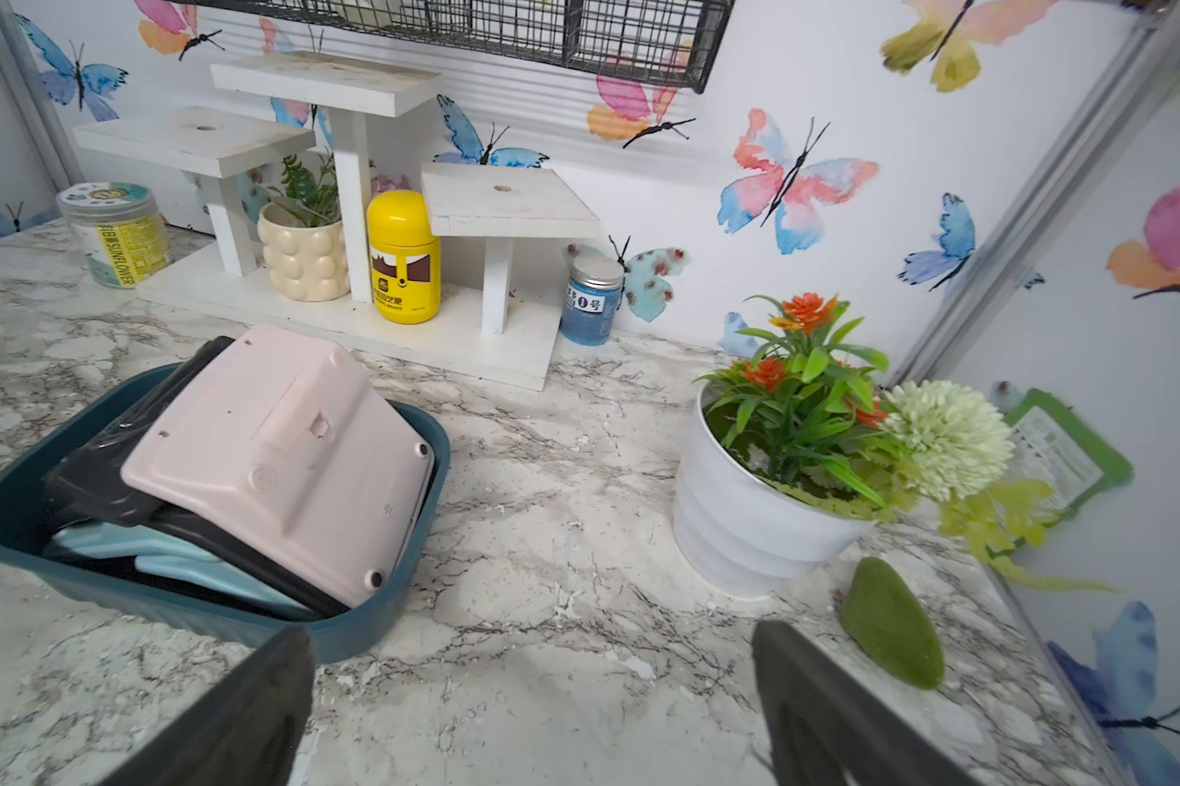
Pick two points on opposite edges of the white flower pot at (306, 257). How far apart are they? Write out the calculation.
True size ≈ 8.6 cm
Edges: (264, 256), (344, 246)
Size in pixels = √((344 - 264)² + (256 - 246)²) = 81 px
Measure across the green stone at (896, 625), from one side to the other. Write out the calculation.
True size ≈ 5.0 cm
Edges: (864, 651), (922, 606)
Size in pixels = √((922 - 864)² + (651 - 606)²) = 73 px
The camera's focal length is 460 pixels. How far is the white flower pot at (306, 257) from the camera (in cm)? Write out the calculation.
Distance = focal length × true size / size in pixels = 460 × 8.6 / 81 = 48.8 cm
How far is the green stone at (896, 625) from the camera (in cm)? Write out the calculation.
Distance = focal length × true size / size in pixels = 460 × 5.0 / 73 = 31.5 cm
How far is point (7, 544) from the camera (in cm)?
25.2
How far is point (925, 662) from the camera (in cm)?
30.0
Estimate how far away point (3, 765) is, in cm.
22.5
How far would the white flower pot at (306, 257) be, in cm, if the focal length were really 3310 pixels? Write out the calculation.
Distance = focal length × true size / size in pixels = 3310 × 8.6 / 81 = 351.4 cm
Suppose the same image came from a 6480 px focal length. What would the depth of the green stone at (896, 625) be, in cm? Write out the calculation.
Distance = focal length × true size / size in pixels = 6480 × 5.0 / 73 = 443.8 cm
